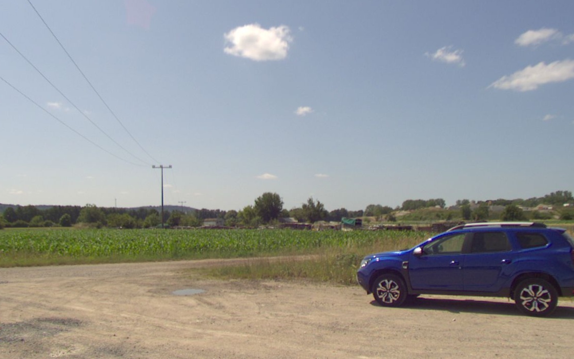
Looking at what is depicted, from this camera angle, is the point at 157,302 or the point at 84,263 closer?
the point at 157,302

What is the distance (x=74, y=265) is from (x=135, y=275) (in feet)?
13.3

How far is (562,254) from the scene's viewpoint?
31.1 ft

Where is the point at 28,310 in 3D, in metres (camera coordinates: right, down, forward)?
(-5.09, 2.49, 9.51)

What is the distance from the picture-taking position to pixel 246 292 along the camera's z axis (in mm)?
12914

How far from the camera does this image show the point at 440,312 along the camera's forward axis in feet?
33.5

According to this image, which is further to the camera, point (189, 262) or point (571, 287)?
point (189, 262)

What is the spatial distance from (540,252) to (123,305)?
8204mm

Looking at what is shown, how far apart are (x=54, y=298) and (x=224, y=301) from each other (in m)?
4.05

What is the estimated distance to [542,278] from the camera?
9.78 metres

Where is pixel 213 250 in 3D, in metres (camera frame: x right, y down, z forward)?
(-3.74, 3.49, 25.48)

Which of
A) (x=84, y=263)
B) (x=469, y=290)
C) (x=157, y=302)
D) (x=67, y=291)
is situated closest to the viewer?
(x=469, y=290)

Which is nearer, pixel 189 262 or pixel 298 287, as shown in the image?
pixel 298 287

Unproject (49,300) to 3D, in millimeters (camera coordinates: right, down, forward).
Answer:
(-5429, 2685, 11106)

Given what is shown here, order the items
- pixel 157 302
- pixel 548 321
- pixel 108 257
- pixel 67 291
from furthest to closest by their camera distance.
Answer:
pixel 108 257 > pixel 67 291 > pixel 157 302 > pixel 548 321

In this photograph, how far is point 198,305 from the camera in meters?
10.7

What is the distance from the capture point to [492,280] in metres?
9.88

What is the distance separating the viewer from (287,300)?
11458mm

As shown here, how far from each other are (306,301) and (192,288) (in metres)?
3.87

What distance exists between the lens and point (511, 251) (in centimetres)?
973

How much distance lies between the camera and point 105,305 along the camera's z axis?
34.9 feet

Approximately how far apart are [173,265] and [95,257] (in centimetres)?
370

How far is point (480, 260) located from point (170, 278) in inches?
390
